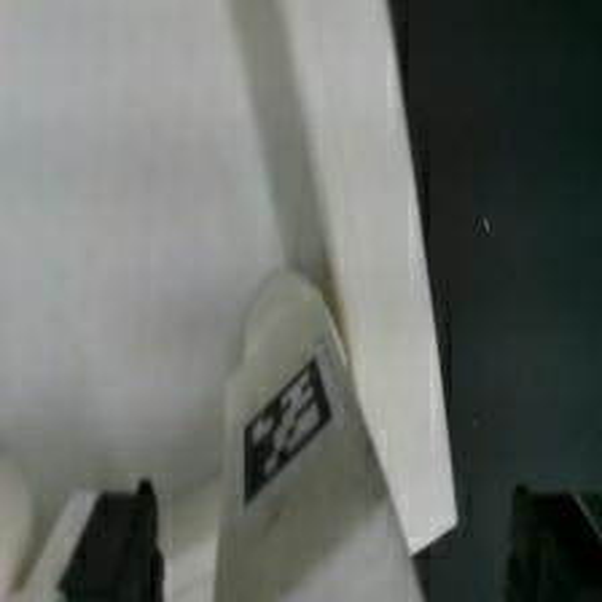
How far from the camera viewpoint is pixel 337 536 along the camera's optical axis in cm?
6.4

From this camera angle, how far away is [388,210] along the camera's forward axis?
12.8 centimetres

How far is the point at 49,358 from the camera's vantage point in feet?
0.485

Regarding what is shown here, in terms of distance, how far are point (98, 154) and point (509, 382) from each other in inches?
6.39

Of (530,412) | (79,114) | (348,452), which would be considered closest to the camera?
(348,452)

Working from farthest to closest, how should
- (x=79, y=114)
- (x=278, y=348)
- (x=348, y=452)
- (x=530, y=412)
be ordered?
1. (x=530, y=412)
2. (x=79, y=114)
3. (x=278, y=348)
4. (x=348, y=452)

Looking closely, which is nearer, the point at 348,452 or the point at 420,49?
the point at 348,452

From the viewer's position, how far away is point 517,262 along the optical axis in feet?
0.549

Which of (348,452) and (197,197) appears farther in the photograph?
(197,197)

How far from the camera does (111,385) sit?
5.97 inches

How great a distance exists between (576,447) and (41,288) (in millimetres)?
213

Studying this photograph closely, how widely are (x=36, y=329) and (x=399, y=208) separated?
0.405 ft

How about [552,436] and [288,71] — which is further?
[552,436]

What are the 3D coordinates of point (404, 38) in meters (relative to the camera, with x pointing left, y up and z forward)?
(-0.035, 0.051, 0.150)

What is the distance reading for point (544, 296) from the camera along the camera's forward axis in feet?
0.561

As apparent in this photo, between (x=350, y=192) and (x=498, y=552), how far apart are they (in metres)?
0.122

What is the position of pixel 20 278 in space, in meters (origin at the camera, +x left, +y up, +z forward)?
(0.096, 0.003, 0.143)

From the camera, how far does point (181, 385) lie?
15.5 centimetres

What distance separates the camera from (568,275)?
0.561 ft

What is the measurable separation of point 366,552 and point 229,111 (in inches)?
4.11

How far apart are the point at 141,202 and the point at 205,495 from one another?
6.2 centimetres

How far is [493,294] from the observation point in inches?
6.61

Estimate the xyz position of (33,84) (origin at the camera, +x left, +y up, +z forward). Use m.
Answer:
(0.087, 0.038, 0.136)
